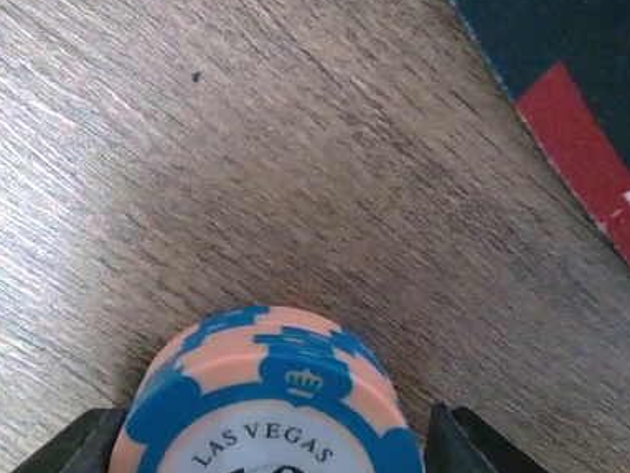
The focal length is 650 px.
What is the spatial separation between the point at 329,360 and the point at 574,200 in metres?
0.043

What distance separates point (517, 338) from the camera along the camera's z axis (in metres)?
0.101

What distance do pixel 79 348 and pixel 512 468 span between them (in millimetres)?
62

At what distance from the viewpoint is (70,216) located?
0.294 ft

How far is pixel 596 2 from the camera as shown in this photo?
0.278 feet

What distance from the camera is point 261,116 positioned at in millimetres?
88

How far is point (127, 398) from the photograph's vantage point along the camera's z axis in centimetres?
9.8

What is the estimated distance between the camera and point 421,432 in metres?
0.104

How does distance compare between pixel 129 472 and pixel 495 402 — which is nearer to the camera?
pixel 129 472

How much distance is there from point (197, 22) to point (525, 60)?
0.143 ft

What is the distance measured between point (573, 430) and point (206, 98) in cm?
7.7

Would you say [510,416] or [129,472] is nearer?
[129,472]

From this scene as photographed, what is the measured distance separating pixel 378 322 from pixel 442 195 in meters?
0.021

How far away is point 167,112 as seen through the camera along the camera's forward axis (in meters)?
0.087

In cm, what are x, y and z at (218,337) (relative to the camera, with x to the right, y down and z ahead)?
(-1.3, 1.3, 8.5)

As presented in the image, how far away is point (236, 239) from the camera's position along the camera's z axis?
93 mm

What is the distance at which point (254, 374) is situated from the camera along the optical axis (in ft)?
0.262

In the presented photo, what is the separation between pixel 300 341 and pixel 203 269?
1.9cm

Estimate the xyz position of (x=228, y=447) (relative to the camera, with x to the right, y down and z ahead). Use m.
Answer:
(-0.011, 0.027, 0.082)

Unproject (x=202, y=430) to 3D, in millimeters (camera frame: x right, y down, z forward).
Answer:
(-14, 25, 81)
